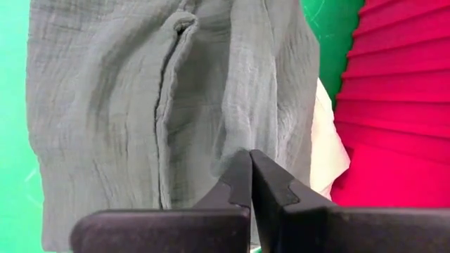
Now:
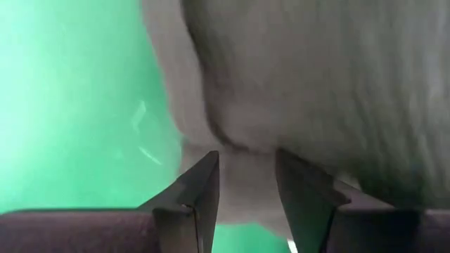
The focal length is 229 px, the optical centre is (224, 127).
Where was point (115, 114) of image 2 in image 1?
[15, 172]
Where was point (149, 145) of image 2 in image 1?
[36, 192]
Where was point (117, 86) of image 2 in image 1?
[19, 157]
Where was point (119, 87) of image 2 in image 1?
[21, 157]
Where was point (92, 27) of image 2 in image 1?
[10, 125]
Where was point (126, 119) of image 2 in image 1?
[22, 176]
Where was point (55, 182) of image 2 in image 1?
out of view
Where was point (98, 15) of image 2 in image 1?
[15, 120]
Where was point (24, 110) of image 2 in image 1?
out of view
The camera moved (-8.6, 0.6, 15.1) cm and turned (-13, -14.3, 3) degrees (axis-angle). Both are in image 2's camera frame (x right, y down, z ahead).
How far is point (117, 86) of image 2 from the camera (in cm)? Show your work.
Same point in image 1: (19, 157)
Lens distortion: small
With the camera's turn undone = (19, 157) rotated by (13, 14.3, -3) degrees = (106, 112)
Parallax in y = 112 - 86 = 26 px
Pixels from centre = 112 - 127 = -15 px
Depth = (focal length · move down - pixels from centre · move ahead) / parallax = (229 · 0.6 - (-15) · 15.1) / 26 = (137.4 - (-226.5)) / 26 = 363.9 / 26 = 14.0 cm
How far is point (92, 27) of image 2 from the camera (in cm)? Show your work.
Same point in image 1: (10, 125)
Lens distortion: small
With the camera's turn undone = (10, 125) rotated by (13, 14.3, -3) degrees = (94, 85)
Parallax in y = 85 - 27 = 58 px
Pixels from centre = 85 - 127 = -42 px
Depth = (focal length · move down - pixels from centre · move ahead) / parallax = (229 · 0.6 - (-42) · 15.1) / 58 = (137.4 - (-634.2)) / 58 = 771.6 / 58 = 13.3 cm
